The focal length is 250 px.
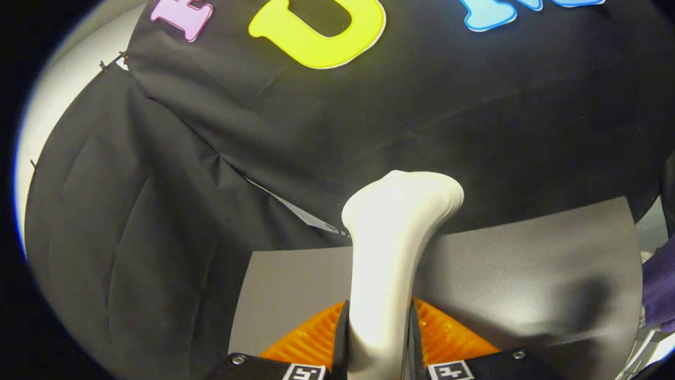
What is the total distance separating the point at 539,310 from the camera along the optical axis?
0.315ft

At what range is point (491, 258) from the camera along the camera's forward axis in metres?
0.143

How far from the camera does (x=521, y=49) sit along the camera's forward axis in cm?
30.5

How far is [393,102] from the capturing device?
21.07 inches

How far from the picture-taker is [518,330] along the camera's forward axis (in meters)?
0.098

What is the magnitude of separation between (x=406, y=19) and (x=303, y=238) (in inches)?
33.66

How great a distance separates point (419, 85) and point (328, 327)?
21.07 inches

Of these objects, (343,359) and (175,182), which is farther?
(175,182)

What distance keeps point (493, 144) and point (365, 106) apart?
1.063 ft

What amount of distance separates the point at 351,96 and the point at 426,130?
0.665ft

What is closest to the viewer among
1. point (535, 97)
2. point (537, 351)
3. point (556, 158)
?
point (537, 351)

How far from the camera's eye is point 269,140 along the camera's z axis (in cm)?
71.4

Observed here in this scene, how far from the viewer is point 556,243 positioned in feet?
0.362

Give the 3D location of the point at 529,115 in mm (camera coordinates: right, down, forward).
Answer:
(408, -196, 401)

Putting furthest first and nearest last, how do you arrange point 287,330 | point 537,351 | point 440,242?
point 287,330, point 440,242, point 537,351

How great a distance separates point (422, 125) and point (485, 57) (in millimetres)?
241

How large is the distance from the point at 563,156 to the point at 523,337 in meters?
0.590

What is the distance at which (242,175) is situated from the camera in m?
0.841

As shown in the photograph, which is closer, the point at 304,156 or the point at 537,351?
the point at 537,351

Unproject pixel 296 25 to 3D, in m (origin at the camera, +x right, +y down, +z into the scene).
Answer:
(-0.113, -0.426, 0.442)

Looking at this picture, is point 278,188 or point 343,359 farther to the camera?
point 278,188

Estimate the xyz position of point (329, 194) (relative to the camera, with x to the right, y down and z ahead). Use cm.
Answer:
(-2.7, 1.9, 82.7)

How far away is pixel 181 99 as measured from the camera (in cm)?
64.6
